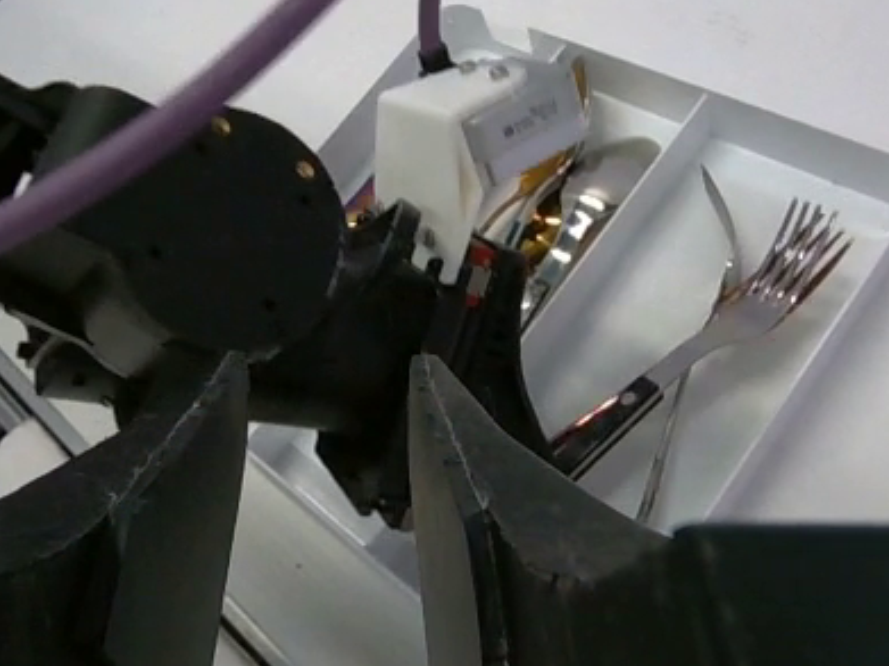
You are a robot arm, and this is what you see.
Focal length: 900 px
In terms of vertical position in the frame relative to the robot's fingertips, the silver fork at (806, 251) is further up.
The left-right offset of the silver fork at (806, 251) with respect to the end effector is 19.2 cm right.
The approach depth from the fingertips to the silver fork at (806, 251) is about 16.3 cm.
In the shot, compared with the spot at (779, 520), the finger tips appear higher.
